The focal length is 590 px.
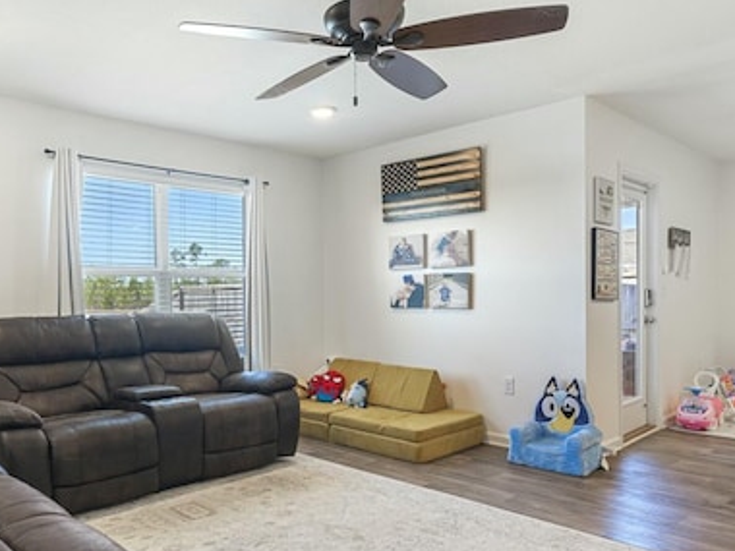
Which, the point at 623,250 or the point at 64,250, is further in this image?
the point at 623,250

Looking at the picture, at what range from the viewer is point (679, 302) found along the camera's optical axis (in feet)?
19.7

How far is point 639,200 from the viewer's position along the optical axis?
17.8 ft

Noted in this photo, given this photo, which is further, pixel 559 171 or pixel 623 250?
pixel 623 250

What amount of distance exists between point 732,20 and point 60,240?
4064mm

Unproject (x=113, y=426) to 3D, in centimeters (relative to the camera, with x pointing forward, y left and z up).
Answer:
(313, 144, -86)

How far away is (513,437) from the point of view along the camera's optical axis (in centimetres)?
429

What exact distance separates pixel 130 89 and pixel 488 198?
9.16 ft

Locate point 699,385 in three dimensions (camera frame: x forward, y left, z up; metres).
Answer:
(6.05, -3.03, -1.05)

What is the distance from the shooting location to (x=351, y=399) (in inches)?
199

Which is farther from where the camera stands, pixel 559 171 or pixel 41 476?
pixel 559 171

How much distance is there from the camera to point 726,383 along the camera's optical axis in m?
6.26

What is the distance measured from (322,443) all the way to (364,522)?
1722 mm

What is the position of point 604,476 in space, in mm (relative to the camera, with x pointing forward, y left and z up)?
(4020, -1478, -1296)

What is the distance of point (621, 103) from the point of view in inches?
181

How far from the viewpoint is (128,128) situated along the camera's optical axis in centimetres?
438

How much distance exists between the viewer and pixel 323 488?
11.7 feet

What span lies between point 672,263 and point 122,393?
4897mm

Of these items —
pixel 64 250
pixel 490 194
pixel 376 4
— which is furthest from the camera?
pixel 490 194

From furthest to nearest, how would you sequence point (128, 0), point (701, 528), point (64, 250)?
point (64, 250), point (701, 528), point (128, 0)

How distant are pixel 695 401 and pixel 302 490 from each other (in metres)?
3.74

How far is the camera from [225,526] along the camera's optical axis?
2903mm

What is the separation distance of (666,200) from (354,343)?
9.76 ft
